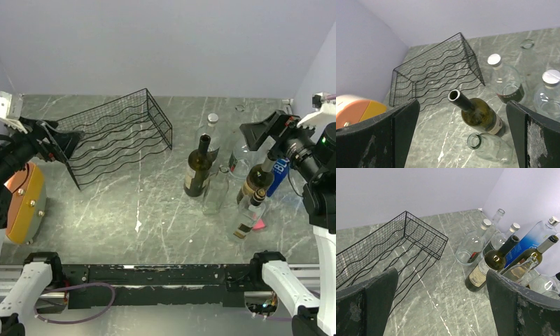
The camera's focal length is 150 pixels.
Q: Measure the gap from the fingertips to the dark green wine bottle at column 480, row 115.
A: ~22.3 cm
